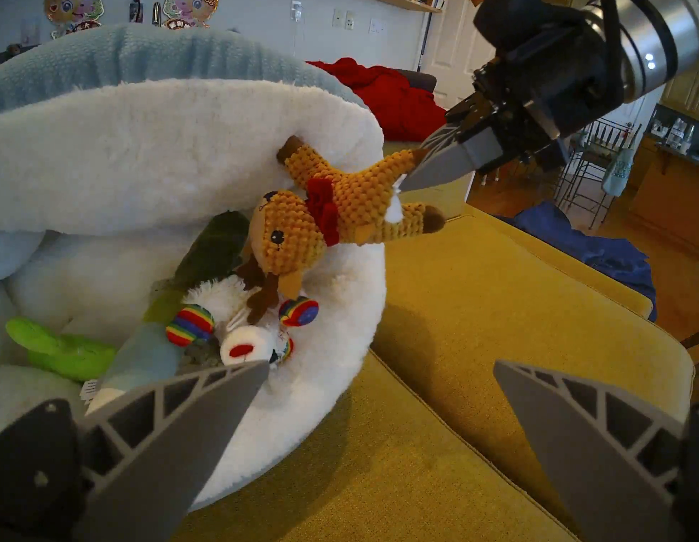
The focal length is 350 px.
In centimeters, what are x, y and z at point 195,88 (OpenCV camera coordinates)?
(-10.4, -12.1, 22.3)

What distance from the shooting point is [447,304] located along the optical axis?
59.2 centimetres

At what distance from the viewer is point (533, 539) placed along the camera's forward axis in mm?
294

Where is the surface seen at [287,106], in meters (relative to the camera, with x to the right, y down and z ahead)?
(-0.051, -0.131, 0.272)

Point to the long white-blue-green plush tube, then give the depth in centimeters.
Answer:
(142, 355), 24.6 centimeters

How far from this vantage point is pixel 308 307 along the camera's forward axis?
0.282m

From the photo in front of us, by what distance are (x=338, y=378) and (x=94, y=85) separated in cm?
28.5

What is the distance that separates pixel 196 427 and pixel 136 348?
0.687 feet

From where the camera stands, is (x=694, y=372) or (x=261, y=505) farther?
(x=694, y=372)

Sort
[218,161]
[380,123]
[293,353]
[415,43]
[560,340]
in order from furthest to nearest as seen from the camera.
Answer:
1. [415,43]
2. [380,123]
3. [560,340]
4. [293,353]
5. [218,161]

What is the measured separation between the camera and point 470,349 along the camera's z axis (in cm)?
51.0

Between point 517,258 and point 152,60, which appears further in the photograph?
point 517,258

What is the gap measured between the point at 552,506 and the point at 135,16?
7.179 ft

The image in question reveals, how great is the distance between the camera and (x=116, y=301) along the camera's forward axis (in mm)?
363

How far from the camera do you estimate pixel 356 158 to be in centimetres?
36.4

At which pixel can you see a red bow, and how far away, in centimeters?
(320,218), 26.3 centimeters

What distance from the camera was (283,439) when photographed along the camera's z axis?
0.900 feet

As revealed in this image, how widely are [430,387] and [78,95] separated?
486 millimetres

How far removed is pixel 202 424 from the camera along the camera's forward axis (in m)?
0.082
